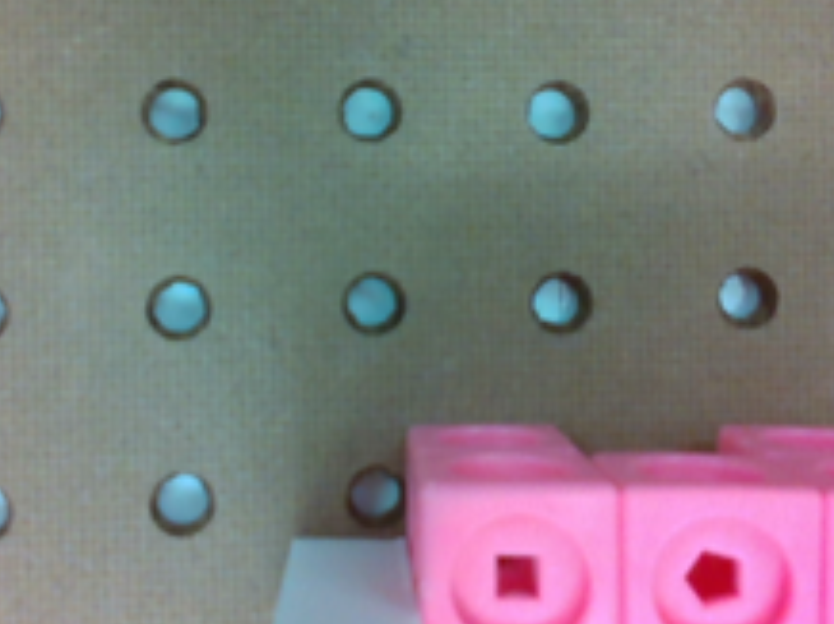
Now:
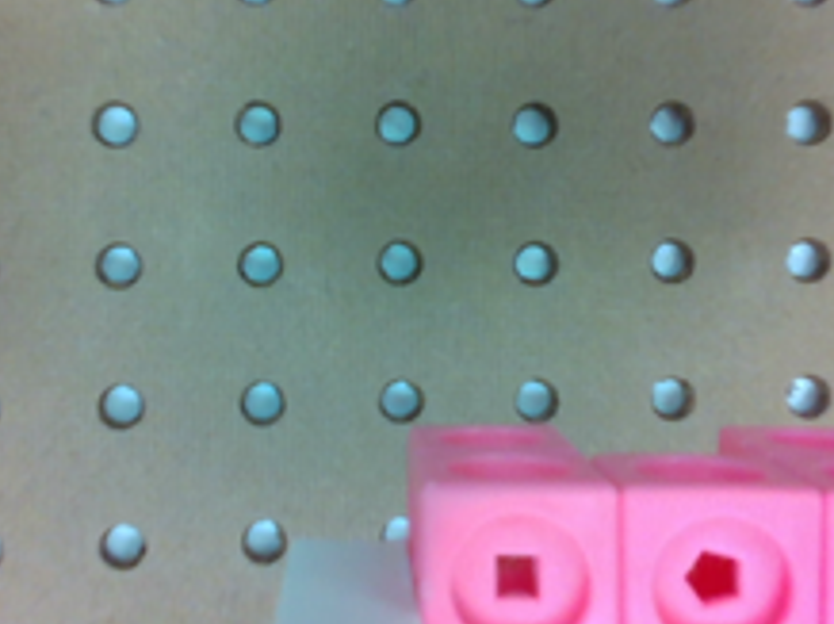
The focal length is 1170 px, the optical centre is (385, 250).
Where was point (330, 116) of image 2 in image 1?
[276, 101]
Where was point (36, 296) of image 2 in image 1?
out of view
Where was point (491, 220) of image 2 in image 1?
[499, 242]
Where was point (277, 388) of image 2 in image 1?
[203, 481]
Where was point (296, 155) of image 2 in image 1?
[228, 154]
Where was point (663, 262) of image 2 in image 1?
[734, 298]
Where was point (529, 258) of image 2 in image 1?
[552, 295]
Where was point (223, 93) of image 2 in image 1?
[124, 69]
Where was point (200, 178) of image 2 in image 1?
[93, 187]
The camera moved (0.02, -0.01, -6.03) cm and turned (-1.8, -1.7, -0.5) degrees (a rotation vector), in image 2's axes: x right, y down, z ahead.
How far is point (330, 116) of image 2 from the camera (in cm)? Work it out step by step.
Match in image 1: (276, 101)
Lens distortion: small
Without the rotation = (276, 101) rotated by (1.8, 1.7, 0.5) degrees = (312, 63)
Parallax in y = 63 − 116 = -53 px
Pixels from centre = 63 − 250 = -187 px
Depth = (focal length × move down − pixels from centre × move ahead) ÷ parallax = (1170 × (-0.01) − (-187) × (-6.03)) ÷ (-53) = (-11.7 − 1127.61) ÷ (-53) = -1139.31 ÷ (-53) = 21.5 cm
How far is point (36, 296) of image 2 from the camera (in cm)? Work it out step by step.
Match in image 1: out of view, so can't triangulate
Estimated depth ≈ 21.2 cm
